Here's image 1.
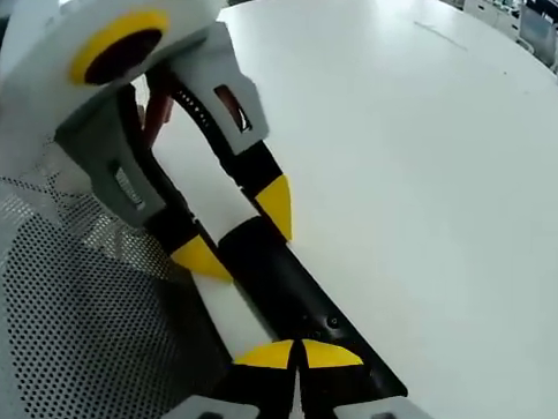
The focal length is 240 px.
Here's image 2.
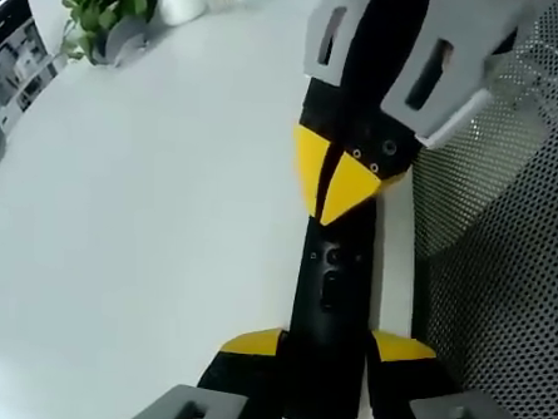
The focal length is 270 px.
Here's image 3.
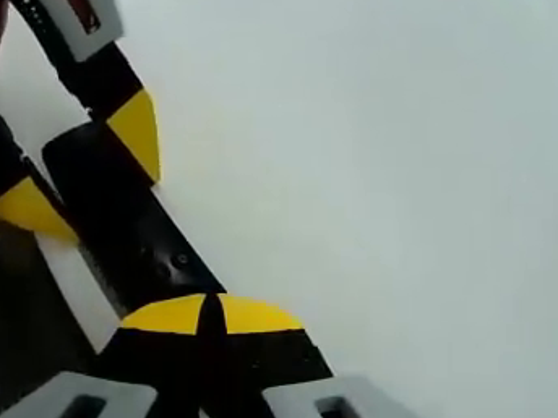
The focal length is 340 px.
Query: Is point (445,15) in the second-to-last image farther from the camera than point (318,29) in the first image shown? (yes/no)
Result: No.
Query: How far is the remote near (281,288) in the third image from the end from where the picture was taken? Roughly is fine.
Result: 0.14 m.
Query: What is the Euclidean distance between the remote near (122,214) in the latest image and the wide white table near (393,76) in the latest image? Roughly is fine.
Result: 0.19 m.
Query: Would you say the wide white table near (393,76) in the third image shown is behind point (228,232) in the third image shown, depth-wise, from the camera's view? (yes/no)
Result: Yes.
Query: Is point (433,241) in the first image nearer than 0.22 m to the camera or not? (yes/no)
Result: Yes.
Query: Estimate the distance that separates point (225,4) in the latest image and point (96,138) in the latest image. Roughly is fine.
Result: 0.14 m.
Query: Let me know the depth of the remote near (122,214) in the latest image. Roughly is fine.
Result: 0.14 m.
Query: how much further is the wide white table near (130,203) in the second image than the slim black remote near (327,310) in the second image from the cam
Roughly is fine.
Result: 0.08 m.
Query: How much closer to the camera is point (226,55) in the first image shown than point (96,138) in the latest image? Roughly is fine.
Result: 0.06 m.
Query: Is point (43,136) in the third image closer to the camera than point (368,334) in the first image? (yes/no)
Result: No.
